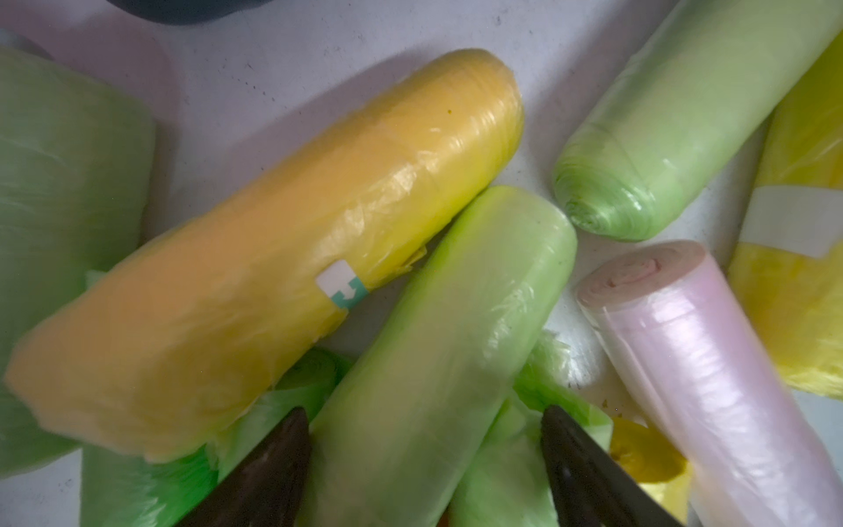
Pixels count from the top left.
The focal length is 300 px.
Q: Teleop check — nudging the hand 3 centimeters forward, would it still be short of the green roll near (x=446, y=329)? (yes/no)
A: no
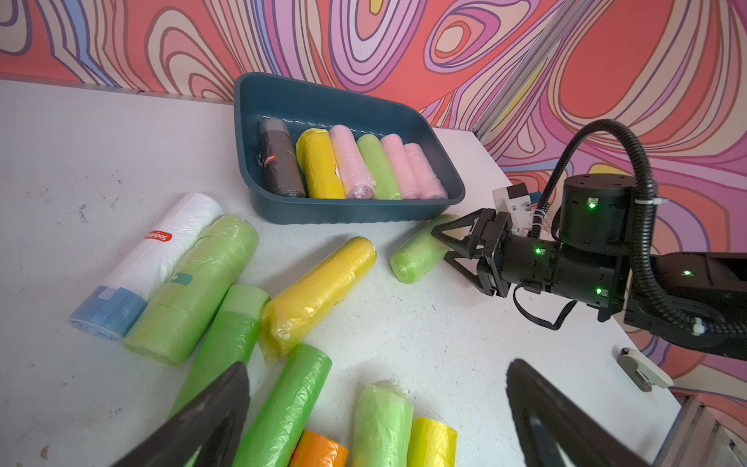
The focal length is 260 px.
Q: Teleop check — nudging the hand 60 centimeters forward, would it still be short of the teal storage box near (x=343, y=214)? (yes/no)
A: no
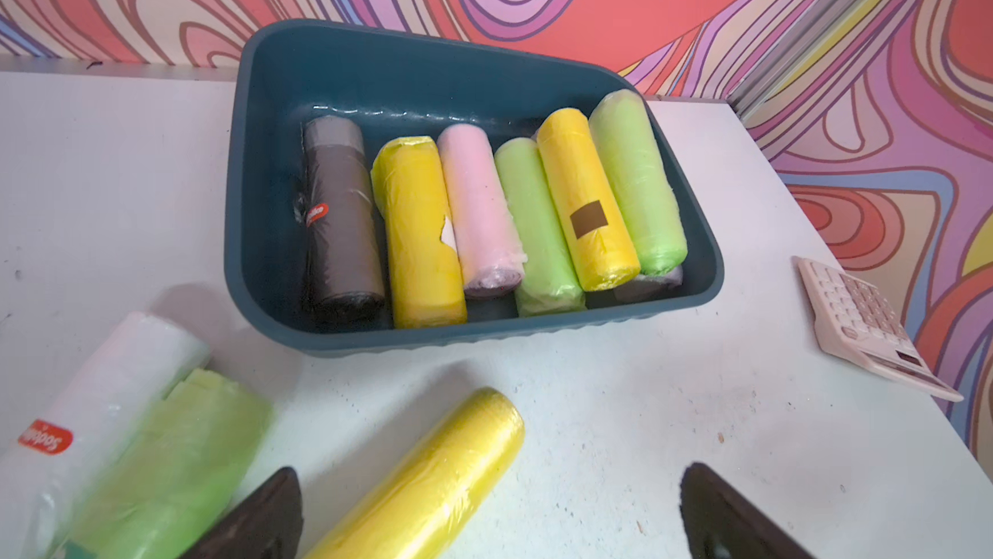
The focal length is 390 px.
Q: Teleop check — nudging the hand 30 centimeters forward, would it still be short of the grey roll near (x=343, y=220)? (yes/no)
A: no
